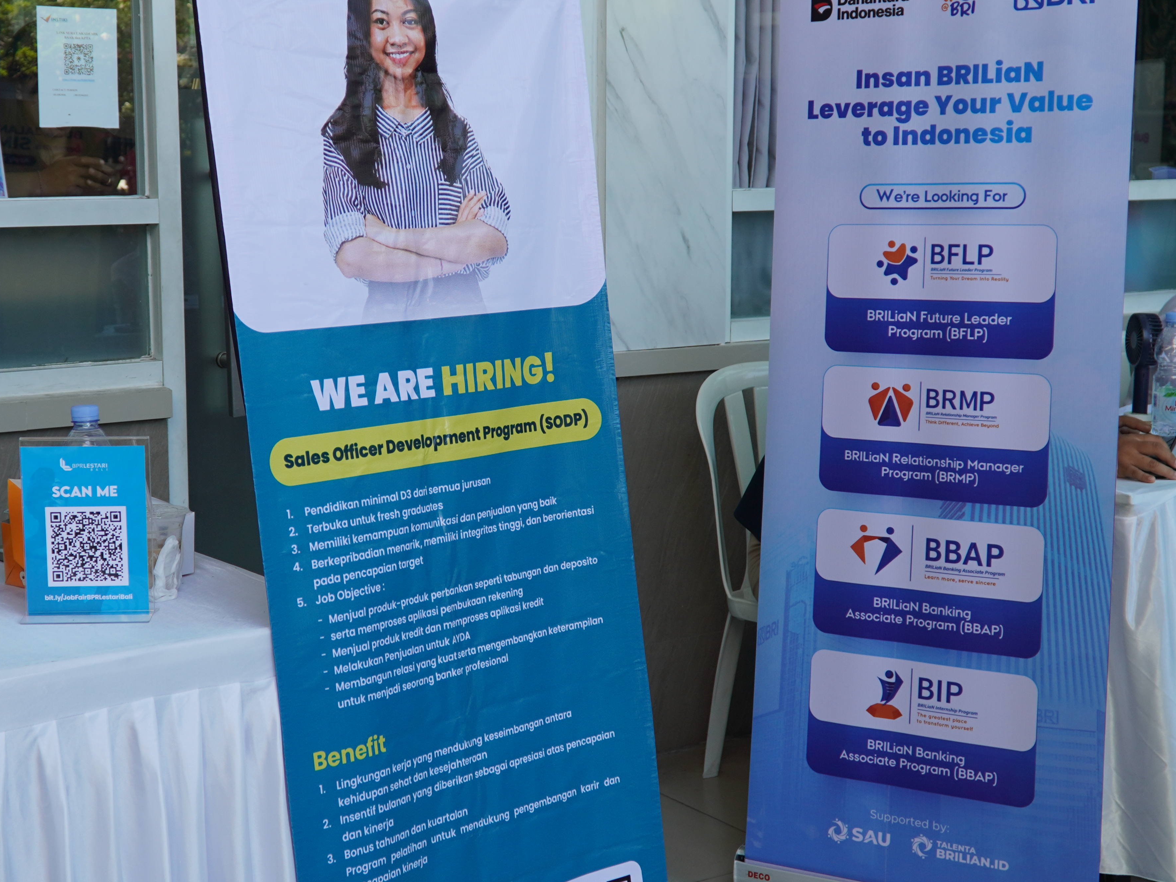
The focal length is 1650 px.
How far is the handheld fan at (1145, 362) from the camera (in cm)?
346.2
